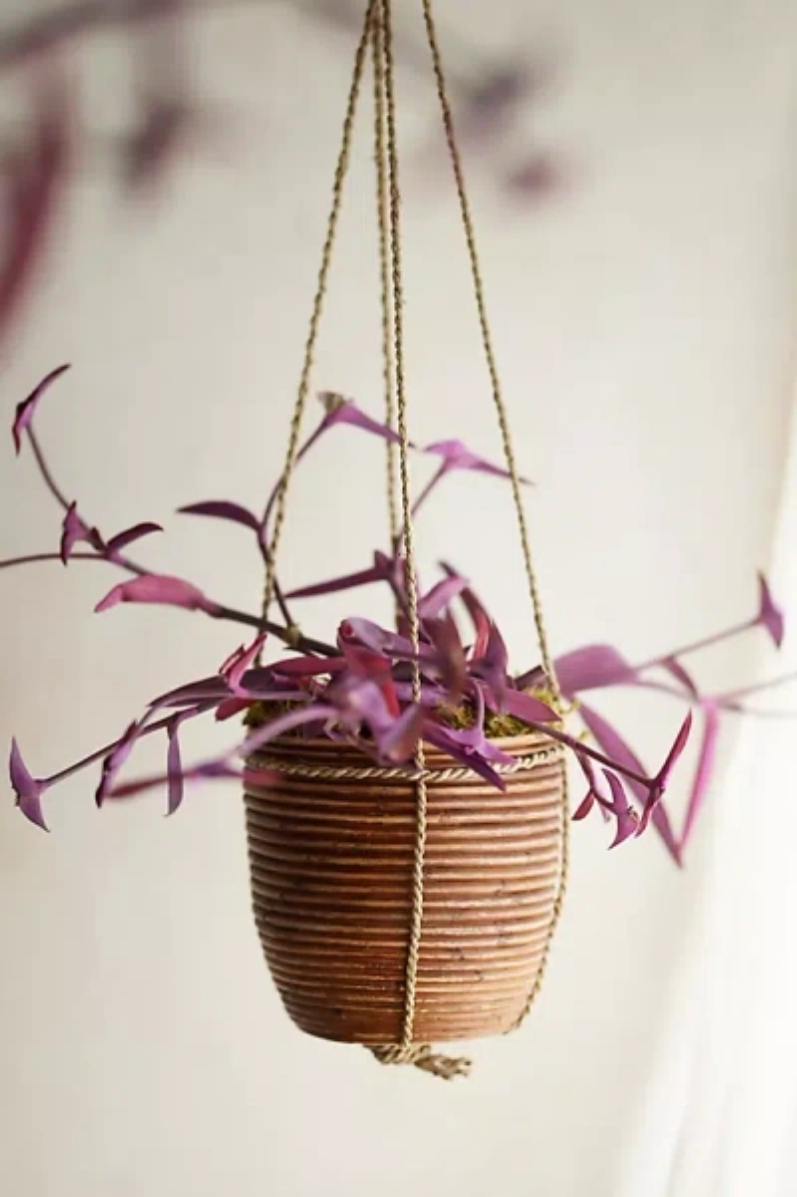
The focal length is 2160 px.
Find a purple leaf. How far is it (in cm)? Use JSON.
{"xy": [634, 765], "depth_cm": 102.7}
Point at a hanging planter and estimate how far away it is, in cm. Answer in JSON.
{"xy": [371, 891], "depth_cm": 98.0}
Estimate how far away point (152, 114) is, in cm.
129.1
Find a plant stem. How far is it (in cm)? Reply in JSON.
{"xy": [279, 632], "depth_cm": 99.6}
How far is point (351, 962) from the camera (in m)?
0.99
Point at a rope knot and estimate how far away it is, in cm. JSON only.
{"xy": [423, 1060], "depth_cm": 101.6}
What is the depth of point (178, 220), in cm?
129.0
